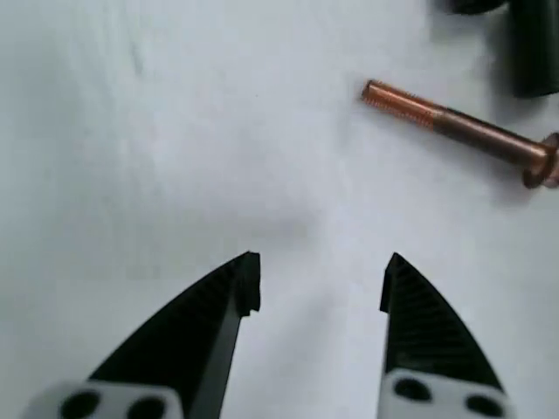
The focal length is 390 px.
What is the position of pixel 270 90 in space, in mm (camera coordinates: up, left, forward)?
(48, 4, 159)

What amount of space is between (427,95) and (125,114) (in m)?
0.124

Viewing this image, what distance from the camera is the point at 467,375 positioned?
79mm

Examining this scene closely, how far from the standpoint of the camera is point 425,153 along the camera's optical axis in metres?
0.152

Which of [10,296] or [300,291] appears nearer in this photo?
[300,291]

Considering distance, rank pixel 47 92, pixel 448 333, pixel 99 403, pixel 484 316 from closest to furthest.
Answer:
pixel 99 403
pixel 448 333
pixel 484 316
pixel 47 92

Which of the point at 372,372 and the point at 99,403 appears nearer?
the point at 99,403

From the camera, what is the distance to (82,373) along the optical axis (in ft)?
0.593

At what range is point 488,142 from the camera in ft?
0.461

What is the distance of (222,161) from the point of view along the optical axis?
0.164 meters

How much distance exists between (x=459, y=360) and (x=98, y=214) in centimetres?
15.2

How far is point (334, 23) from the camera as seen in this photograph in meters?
0.154

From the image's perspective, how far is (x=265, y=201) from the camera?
16.3 centimetres

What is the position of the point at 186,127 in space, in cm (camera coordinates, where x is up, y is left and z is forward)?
(3.4, 3.9, 16.6)

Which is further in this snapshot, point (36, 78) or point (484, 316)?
point (36, 78)

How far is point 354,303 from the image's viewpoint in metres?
0.160

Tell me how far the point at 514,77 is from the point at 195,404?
0.151 meters

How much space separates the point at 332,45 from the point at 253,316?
114 millimetres

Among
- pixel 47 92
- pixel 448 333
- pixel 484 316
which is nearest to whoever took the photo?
pixel 448 333

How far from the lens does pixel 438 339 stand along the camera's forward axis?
9.0 centimetres

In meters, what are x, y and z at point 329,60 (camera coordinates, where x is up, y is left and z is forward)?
(0.058, -0.020, 0.155)

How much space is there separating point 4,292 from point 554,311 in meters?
0.234
